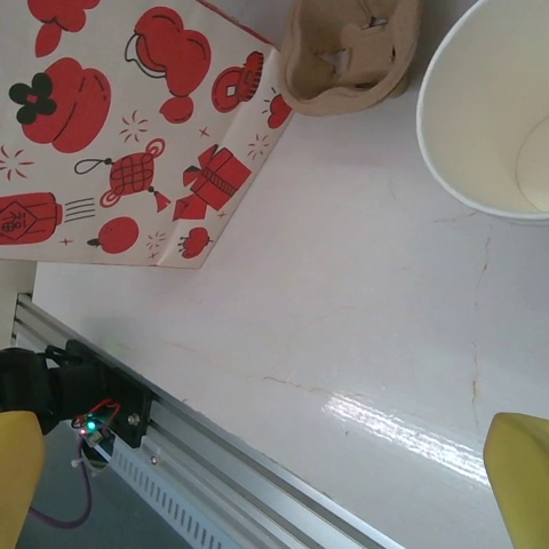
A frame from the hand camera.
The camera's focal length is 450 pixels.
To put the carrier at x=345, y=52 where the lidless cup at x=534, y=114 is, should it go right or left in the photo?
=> right
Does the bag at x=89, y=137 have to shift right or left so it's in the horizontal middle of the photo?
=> right
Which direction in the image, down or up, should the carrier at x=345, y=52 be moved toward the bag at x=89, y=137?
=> down
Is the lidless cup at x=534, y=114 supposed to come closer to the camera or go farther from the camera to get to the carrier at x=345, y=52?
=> farther
